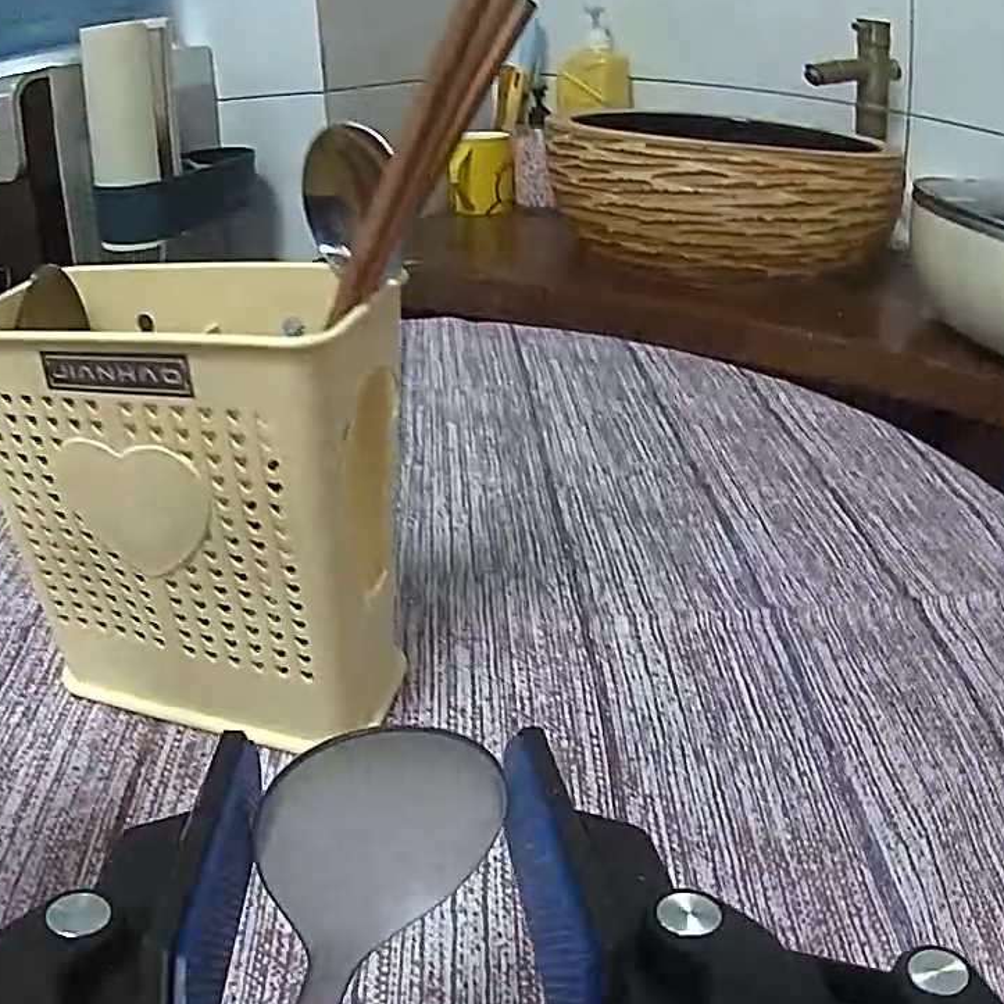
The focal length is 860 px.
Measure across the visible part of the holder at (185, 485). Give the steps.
Actual size ≈ 16.6 cm
Opposite edges: (170, 265), (175, 721)
Size in pixels = √((175 − 170)² + (721 − 265)²) = 456 px
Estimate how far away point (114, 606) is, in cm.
29.1
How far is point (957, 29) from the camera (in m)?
0.723
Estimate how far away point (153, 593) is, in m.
0.277
